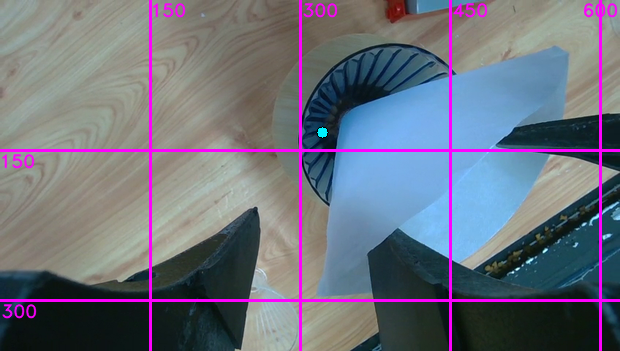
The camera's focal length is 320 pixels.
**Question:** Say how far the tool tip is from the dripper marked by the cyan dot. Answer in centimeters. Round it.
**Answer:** 6cm

